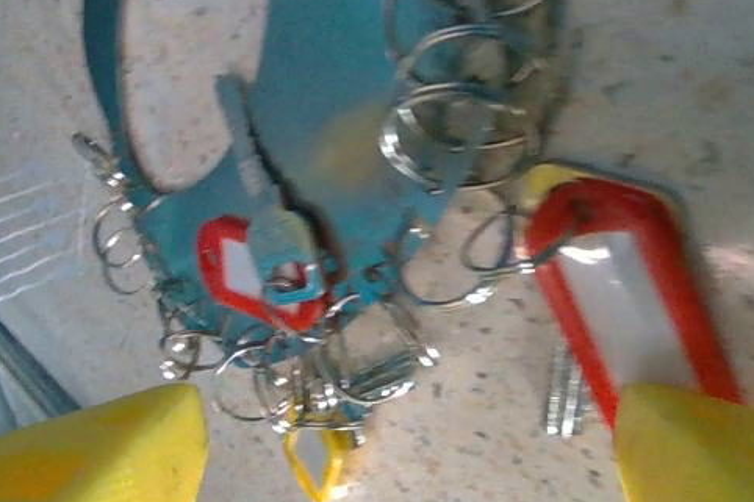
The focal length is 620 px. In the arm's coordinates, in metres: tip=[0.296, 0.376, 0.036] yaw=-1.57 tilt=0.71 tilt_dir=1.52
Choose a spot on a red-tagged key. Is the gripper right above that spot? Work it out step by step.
Red-tagged key: pixel (618, 290)
Spot straight below the gripper: (500, 332)
Offset right in the picture ≈ 0.021 m
Offset up in the picture ≈ 0.019 m
Picture right, in the arm's axes = (cos(yaw), sin(yaw)) = (cos(-1.57), sin(-1.57)) = (0.001, -1.000)
Picture up, in the arm's axes = (-sin(yaw), cos(yaw)) = (1.000, 0.001)
Move = offset right · picture right + offset up · picture up = 0.021 · (0.001, -1.000) + 0.019 · (1.000, 0.001) = (0.019, -0.021) m
Goal = tip + move = (0.296, 0.376) + (0.019, -0.021) = (0.315, 0.355) m
Length of the move = √(0.019² + (-0.021)²) = 0.028 m
Lined up (within 0.02 m)? 0.028 ≥ 0.02, so no
